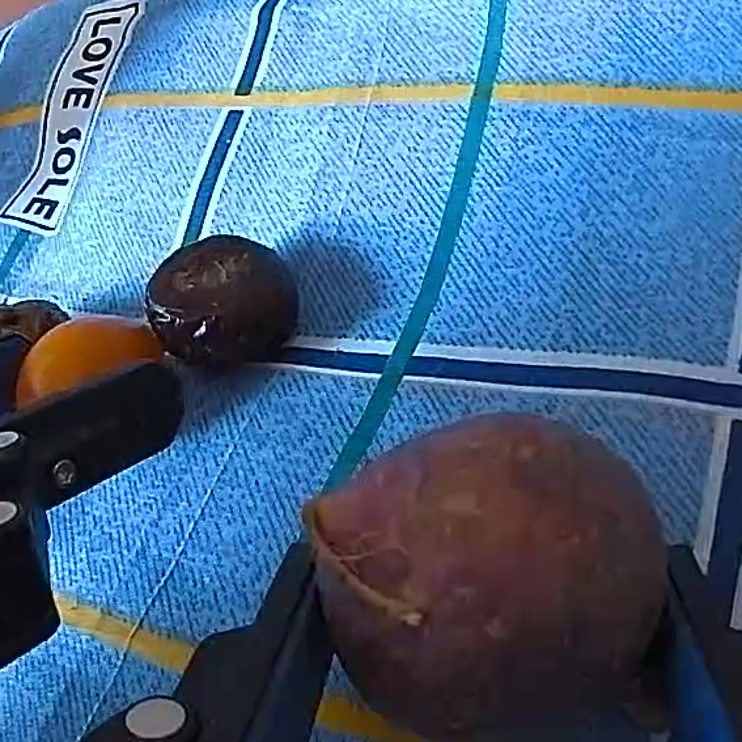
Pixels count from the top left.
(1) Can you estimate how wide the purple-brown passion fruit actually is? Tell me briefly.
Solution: The width of the purple-brown passion fruit is 0.044 m.
